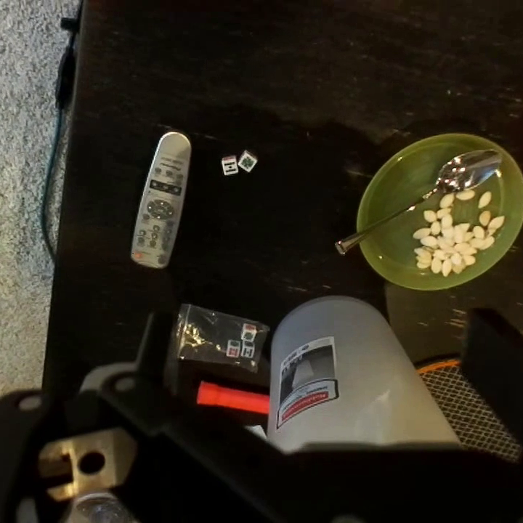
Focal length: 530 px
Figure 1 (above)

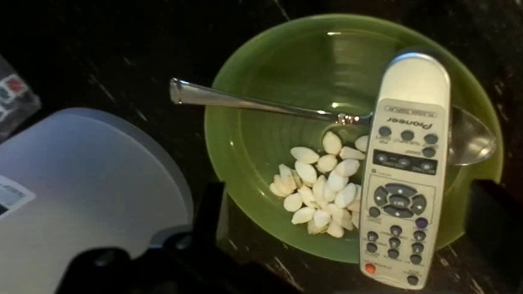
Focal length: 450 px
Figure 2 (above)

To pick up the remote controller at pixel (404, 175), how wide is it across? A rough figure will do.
4 centimetres
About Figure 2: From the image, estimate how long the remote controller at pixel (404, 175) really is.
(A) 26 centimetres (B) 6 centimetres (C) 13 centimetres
(C)
